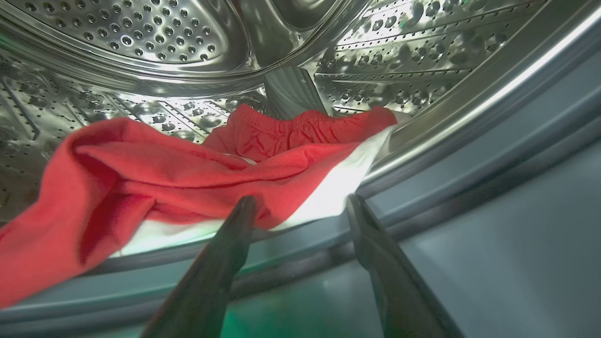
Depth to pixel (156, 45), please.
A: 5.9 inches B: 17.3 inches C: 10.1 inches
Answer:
C: 10.1 inches
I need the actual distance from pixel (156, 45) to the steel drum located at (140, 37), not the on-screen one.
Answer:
0.6 inches.
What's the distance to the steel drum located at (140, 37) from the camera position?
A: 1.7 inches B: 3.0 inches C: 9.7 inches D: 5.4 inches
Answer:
C: 9.7 inches
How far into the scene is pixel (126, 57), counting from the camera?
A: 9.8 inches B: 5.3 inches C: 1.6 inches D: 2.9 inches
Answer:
A: 9.8 inches
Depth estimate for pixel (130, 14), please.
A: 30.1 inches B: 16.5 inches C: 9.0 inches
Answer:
C: 9.0 inches
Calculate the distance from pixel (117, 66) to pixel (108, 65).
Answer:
0.3 inches.
